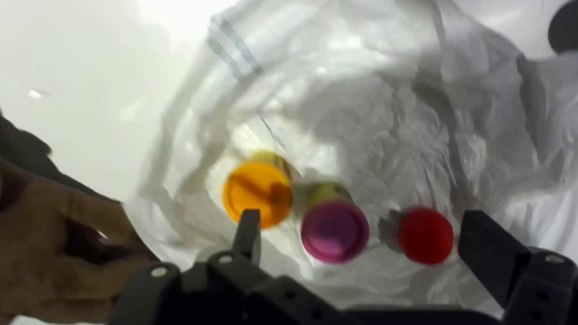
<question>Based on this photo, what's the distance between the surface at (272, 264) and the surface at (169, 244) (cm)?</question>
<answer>11.0</answer>
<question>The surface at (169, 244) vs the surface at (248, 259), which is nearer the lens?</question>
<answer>surface at (248, 259)</answer>
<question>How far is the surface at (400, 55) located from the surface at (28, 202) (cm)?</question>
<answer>29.4</answer>
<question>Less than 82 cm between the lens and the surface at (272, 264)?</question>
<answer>yes</answer>
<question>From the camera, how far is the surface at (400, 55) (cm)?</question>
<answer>25.6</answer>
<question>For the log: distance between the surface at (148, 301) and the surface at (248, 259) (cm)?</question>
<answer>3.3</answer>
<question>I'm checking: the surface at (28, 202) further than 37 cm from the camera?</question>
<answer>no</answer>
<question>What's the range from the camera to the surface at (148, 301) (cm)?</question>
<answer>9.4</answer>
